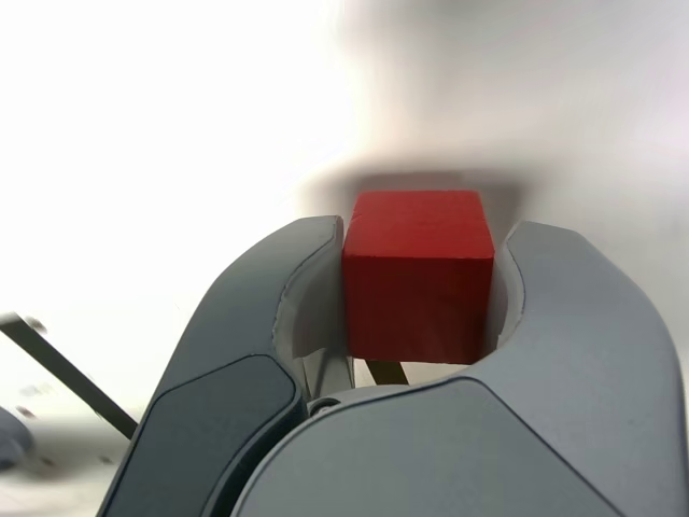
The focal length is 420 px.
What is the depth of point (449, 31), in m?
0.132
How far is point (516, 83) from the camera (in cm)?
14.0
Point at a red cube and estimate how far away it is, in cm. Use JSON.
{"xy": [417, 253], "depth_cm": 10.5}
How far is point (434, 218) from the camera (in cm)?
12.1
